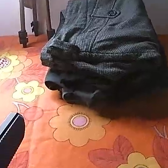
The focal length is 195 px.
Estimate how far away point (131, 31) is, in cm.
36.2
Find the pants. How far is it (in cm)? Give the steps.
Pixel: (103, 48)
Opposite edges: (42, 64), (156, 34)
Size in the image = sqrt((156 - 42)^2 + (64 - 34)^2) = 118 px
Physical size: about 22.8 cm
Depth = focal length * physical size / size in the image = 195 * 22.8 / 118 = 37.7 cm
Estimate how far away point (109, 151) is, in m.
0.280
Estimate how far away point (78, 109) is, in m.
0.355
